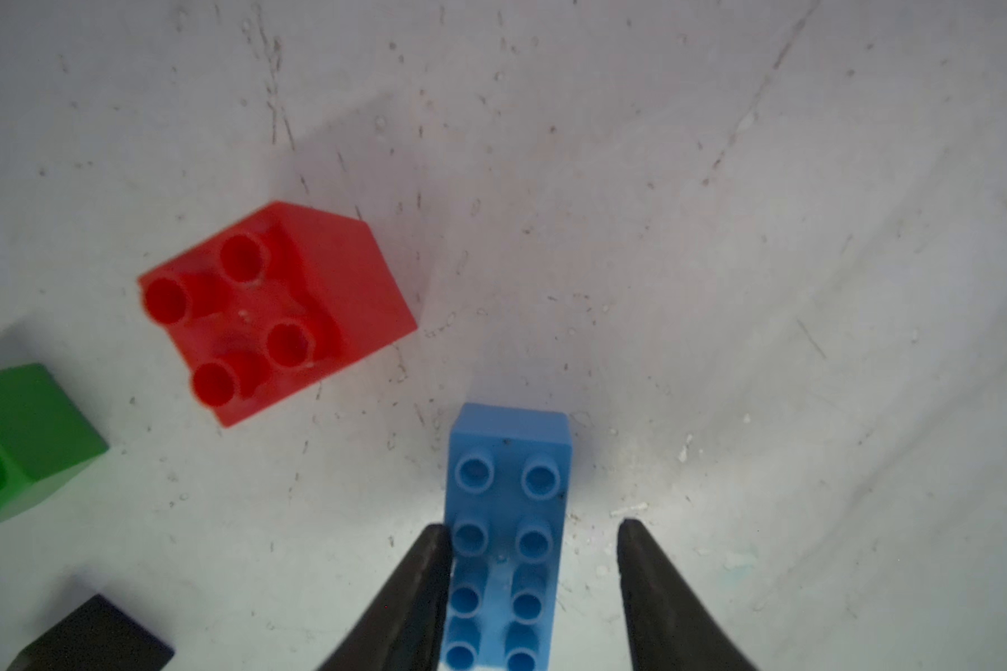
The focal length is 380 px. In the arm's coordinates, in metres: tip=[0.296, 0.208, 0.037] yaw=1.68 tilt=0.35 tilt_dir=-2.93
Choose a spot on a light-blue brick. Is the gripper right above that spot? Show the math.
Light-blue brick: pixel (509, 458)
Going straight down, the gripper lands at: (532, 543)
Error right in the image ≈ -0.006 m
Error up in the image ≈ 0.019 m
Image right, in the arm's axes = (cos(yaw), sin(yaw)) = (cos(1.68), sin(1.68)) = (-0.109, 0.994)
Image up, in the arm's axes = (-sin(yaw), cos(yaw)) = (-0.994, -0.109)
Move = error right * image right + error up * image up = -0.006 * (-0.109, 0.994) + 0.019 * (-0.994, -0.109) = (-0.018, -0.008) m
New position = tip + move = (0.296, 0.208) + (-0.018, -0.008) = (0.278, 0.200) m
Distance to move = sqrt((-0.018)^2 + (-0.008)^2) = 0.01970 m
Lined up (within 0.02 m)? 0.01970 < 0.02, so yes
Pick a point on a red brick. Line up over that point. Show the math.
Red brick: pixel (272, 314)
Going straight down, the gripper lands at: (532, 543)
Error right in the image ≈ -0.050 m
Error up in the image ≈ 0.055 m
Image right, in the arm's axes = (cos(yaw), sin(yaw)) = (cos(1.68), sin(1.68)) = (-0.109, 0.994)
Image up, in the arm's axes = (-sin(yaw), cos(yaw)) = (-0.994, -0.109)
Move = error right * image right + error up * image up = -0.050 * (-0.109, 0.994) + 0.055 * (-0.994, -0.109) = (-0.049, -0.056) m
New position = tip + move = (0.296, 0.208) + (-0.049, -0.056) = (0.247, 0.152) m
Distance to move = sqrt((-0.049)^2 + (-0.056)^2) = 0.074 m
Lined up before moving (within 0.02 m)? 0.074 >= 0.02, so no
